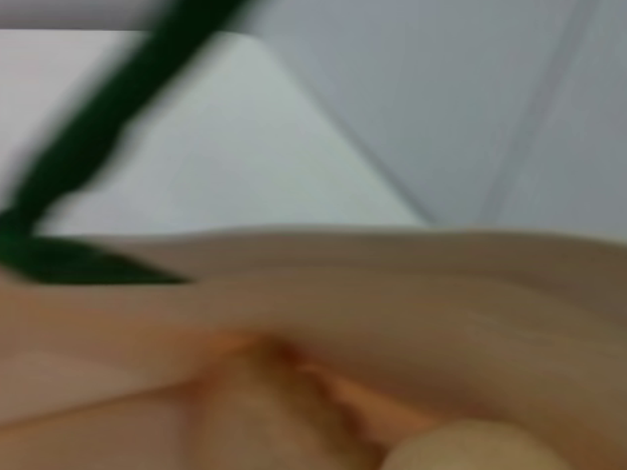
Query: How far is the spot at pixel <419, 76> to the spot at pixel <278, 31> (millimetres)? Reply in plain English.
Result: Between the spot at pixel <419, 76> and the spot at pixel <278, 31>, the distance is 184 mm.
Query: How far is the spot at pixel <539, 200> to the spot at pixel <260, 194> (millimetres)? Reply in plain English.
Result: Between the spot at pixel <539, 200> and the spot at pixel <260, 194>, the distance is 160 mm.
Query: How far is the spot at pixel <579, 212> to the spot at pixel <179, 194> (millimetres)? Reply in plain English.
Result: Between the spot at pixel <579, 212> and the spot at pixel <179, 194>, the distance is 214 mm.
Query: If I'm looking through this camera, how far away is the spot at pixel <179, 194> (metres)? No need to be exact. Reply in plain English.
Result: The distance between the lens and the spot at pixel <179, 194> is 0.46 m.
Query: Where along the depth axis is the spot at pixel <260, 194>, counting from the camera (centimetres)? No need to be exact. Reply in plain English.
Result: In camera coordinates, the spot at pixel <260, 194> has a depth of 48 cm.
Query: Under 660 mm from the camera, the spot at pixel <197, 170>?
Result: yes
